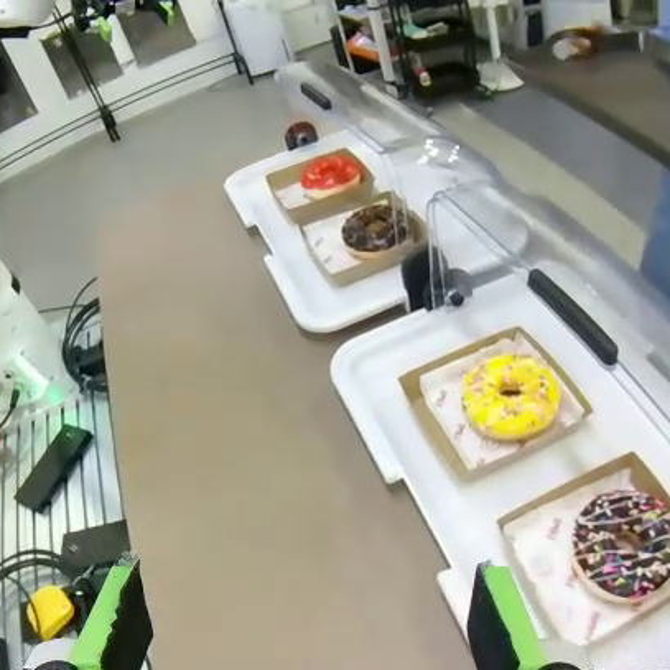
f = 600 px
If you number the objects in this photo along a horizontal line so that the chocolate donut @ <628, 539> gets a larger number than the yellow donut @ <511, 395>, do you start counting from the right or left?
left
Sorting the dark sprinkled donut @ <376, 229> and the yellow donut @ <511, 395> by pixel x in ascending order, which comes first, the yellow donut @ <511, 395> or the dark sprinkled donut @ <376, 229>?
the dark sprinkled donut
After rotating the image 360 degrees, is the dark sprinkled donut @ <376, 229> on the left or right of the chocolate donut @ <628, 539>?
left
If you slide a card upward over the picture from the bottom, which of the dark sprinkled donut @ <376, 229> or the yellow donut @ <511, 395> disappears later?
the dark sprinkled donut
